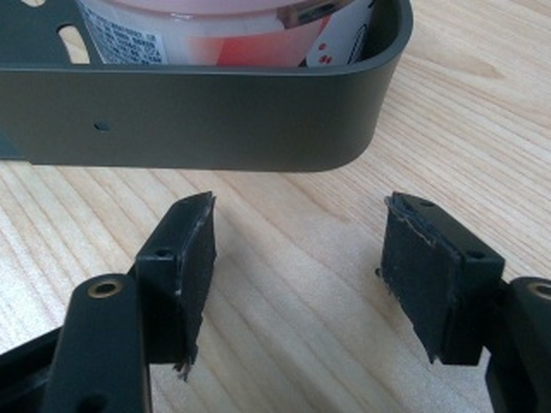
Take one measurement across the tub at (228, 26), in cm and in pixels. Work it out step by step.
Physical size ≈ 7.6 cm
Opposite edges: (90, 33), (364, 33)
Apparent size = 364 - 90 = 274 px
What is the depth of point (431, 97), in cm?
14.3
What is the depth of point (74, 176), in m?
0.125
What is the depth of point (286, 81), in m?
0.092
